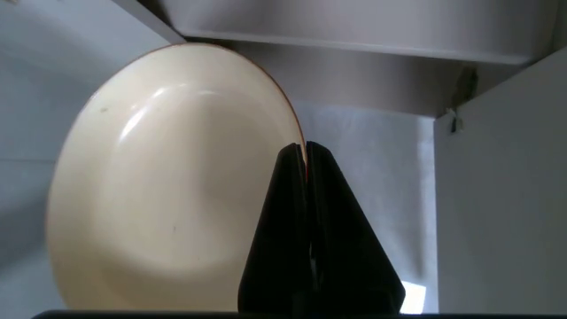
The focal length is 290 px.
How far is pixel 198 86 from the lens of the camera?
161mm

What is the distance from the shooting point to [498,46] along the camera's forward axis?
0.285 meters

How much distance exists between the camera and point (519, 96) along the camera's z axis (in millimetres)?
288

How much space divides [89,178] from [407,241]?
0.665 metres

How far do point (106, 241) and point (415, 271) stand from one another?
677 millimetres

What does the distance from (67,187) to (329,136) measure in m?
0.611

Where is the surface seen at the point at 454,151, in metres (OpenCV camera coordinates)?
(0.269, -0.012, 0.460)

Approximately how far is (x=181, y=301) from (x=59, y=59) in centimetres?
54.6

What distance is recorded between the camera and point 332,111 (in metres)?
0.716

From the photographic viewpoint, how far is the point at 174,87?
0.163 meters

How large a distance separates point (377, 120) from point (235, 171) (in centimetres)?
59.9

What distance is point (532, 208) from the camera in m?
0.264

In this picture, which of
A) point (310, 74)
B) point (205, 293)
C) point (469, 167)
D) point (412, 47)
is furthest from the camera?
point (310, 74)

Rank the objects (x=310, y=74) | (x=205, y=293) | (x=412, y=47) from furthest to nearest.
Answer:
1. (x=310, y=74)
2. (x=412, y=47)
3. (x=205, y=293)

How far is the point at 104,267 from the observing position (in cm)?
15.2

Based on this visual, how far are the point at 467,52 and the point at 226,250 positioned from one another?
30.1cm

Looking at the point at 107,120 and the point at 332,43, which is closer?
the point at 107,120

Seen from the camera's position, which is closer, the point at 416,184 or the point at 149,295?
the point at 149,295

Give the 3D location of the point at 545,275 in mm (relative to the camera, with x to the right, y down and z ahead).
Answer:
(223, 99, 248)

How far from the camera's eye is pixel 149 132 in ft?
0.553

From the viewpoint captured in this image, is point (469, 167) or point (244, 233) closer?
point (244, 233)

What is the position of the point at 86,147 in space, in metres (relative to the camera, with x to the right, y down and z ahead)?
(-0.106, -0.006, 0.157)

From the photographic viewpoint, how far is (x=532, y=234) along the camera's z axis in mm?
263
